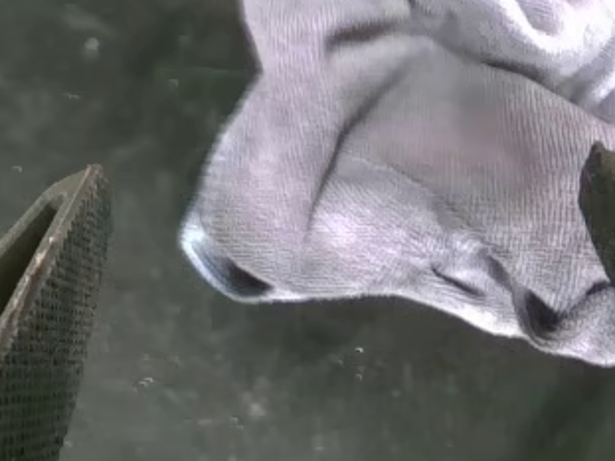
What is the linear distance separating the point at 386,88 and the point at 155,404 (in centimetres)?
11.1

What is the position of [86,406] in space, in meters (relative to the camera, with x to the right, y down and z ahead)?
(-0.063, 0.050, 0.183)

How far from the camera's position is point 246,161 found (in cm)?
15.0

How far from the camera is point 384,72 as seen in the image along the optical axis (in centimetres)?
16.1

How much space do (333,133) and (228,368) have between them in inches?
3.17

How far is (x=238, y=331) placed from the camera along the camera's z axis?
0.19 metres

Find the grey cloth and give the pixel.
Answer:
[467, 143]

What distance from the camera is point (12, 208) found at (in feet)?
0.57

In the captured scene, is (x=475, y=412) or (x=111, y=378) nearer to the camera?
(x=111, y=378)

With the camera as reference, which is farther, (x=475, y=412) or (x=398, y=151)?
(x=475, y=412)

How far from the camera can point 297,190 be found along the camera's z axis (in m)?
0.15

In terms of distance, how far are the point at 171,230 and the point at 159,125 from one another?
0.03 meters

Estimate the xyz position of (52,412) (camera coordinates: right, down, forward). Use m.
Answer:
(-0.035, 0.025, 0.088)

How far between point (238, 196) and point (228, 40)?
59 mm

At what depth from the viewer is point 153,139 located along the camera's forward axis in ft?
0.59

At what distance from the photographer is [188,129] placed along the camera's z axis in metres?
0.18

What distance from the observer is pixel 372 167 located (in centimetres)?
15.4
